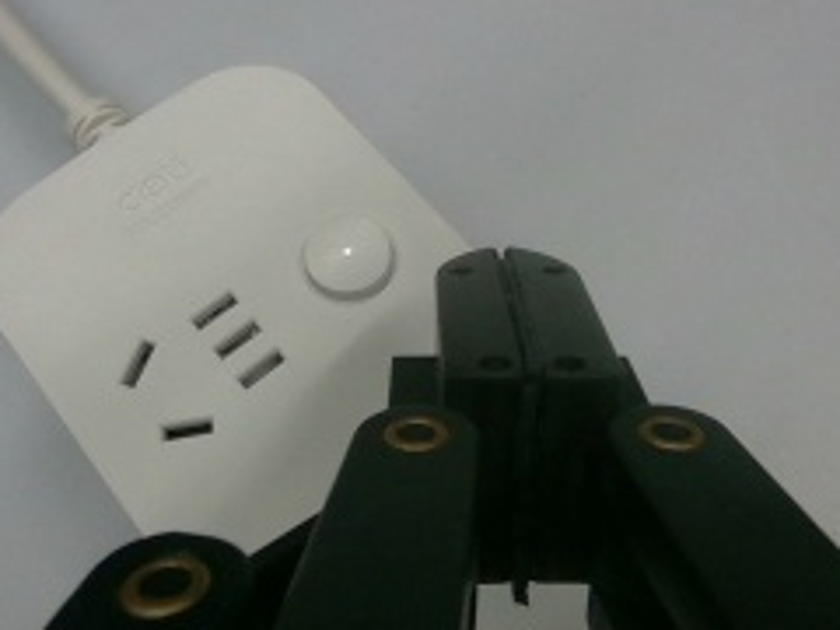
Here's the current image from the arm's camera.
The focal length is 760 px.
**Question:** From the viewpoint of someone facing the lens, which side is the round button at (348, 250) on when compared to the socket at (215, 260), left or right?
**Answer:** left

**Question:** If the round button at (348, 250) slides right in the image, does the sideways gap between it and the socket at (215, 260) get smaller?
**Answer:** no

